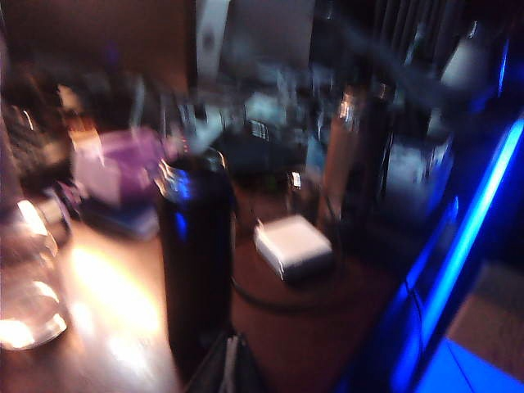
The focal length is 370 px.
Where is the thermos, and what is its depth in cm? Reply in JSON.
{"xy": [196, 253], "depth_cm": 30.5}
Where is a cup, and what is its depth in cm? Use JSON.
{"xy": [27, 282], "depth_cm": 34.0}
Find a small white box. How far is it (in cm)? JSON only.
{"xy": [293, 245], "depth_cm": 48.5}
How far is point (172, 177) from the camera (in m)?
0.28
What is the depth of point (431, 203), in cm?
59.8
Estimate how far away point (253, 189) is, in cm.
66.8
